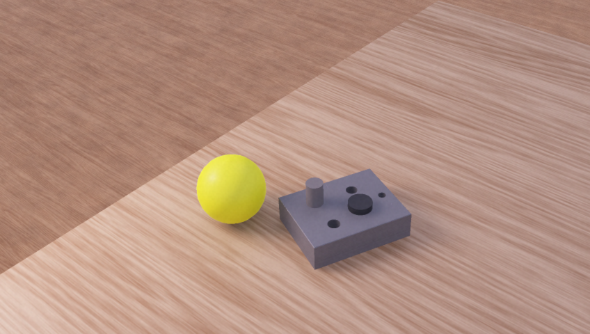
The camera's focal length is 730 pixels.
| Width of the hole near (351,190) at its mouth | 11 mm |
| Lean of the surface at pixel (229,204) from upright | 13° |
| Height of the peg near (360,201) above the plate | 7 mm |
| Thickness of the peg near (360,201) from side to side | 23 mm |
